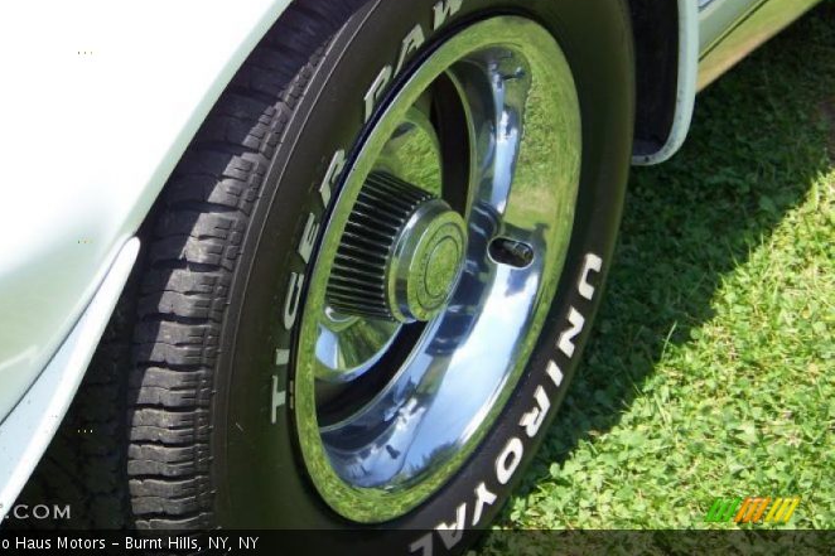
- Tell me how far into the scene the chrome wheel rim sits, measured from the camera. Give it in feet. No need to be exact. Just the number.
= 5
- Is the car tire nearer to the camera than pixel x=39, y=329, or the other way round?
= pixel x=39, y=329
- Compute the depth of pixel x=321, y=227 in camera coordinates. Give it in feet. No need to be exact. Just the number.
= 4
